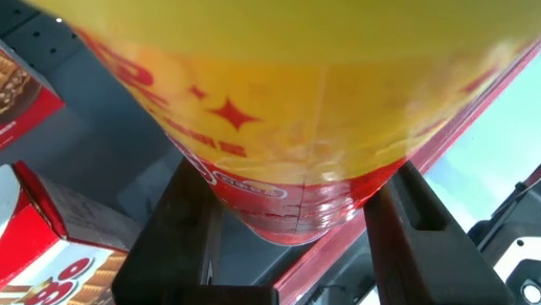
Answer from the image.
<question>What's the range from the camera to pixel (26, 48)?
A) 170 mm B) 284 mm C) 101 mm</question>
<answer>B)</answer>
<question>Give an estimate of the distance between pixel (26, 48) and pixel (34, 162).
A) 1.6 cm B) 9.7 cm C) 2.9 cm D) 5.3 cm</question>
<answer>B)</answer>
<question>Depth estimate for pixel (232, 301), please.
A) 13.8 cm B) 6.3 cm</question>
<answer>B)</answer>
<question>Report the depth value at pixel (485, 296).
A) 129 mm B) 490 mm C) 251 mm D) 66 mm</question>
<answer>D)</answer>
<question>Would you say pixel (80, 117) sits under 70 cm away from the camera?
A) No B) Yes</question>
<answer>B)</answer>
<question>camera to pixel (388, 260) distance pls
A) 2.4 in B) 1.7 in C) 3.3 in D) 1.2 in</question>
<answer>C)</answer>
